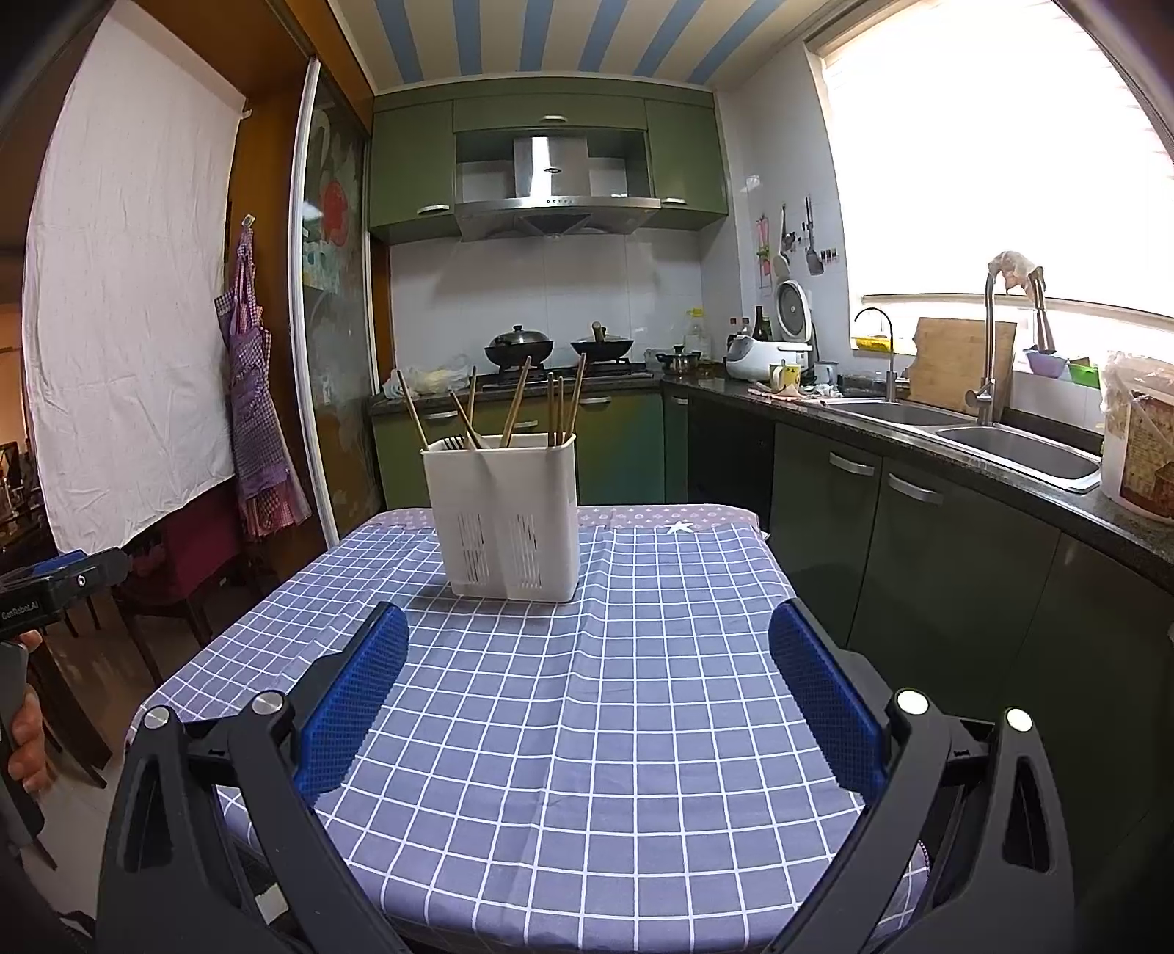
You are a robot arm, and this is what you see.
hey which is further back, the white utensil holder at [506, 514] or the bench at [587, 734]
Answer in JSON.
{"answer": "white utensil holder"}
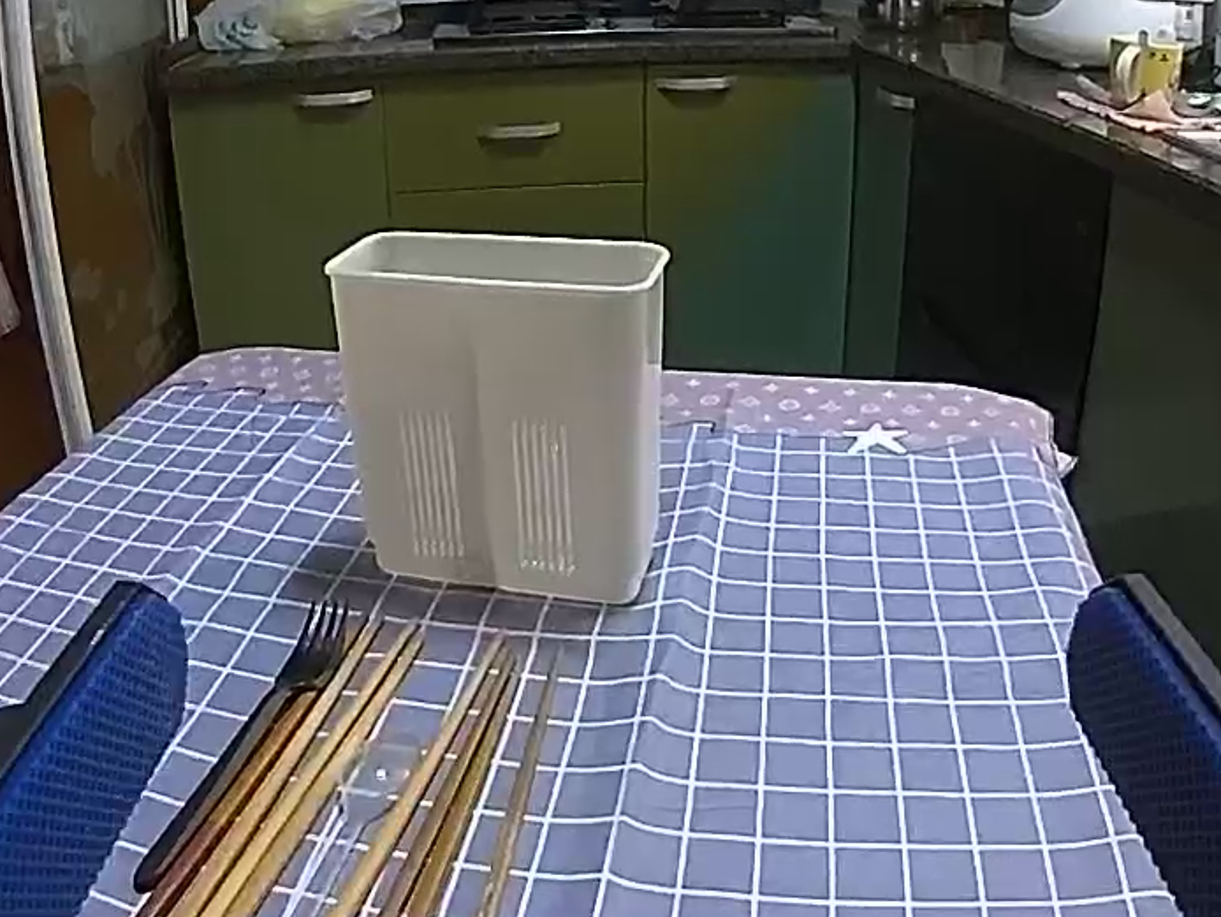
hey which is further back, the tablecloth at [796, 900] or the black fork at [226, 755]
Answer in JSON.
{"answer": "black fork"}
